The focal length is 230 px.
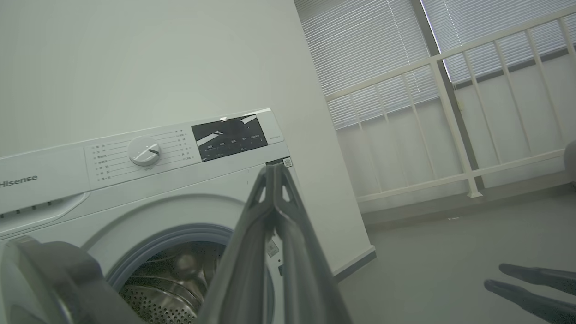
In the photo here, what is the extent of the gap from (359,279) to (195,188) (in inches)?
43.44

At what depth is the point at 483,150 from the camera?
1.591 metres

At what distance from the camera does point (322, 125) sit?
1328 millimetres

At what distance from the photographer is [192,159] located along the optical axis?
1.531ft

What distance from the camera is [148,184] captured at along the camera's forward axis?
42.3 centimetres

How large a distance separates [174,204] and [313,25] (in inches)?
71.91

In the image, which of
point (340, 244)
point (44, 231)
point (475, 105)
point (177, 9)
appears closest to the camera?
point (44, 231)

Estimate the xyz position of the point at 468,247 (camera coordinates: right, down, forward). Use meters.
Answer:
(0.940, 0.446, 1.168)

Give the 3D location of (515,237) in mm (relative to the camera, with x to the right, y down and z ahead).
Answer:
(1142, 382, 1098)

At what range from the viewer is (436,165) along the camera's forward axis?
1.726 meters

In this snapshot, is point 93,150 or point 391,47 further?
point 391,47

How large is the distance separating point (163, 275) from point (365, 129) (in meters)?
1.666

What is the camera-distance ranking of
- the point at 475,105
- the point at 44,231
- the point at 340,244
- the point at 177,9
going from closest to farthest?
the point at 44,231, the point at 177,9, the point at 340,244, the point at 475,105

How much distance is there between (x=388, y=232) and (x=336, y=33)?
155.9cm

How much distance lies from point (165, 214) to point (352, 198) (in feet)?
3.666

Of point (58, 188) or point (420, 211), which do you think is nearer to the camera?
point (58, 188)

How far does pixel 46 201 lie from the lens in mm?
352

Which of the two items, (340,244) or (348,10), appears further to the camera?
(348,10)

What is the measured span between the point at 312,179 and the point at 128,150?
950 mm

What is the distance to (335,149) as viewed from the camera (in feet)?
4.405

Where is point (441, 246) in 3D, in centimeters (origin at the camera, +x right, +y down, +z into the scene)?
(85.6, 47.2, 126.3)

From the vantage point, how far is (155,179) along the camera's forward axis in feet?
1.410

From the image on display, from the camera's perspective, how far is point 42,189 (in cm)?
35.4
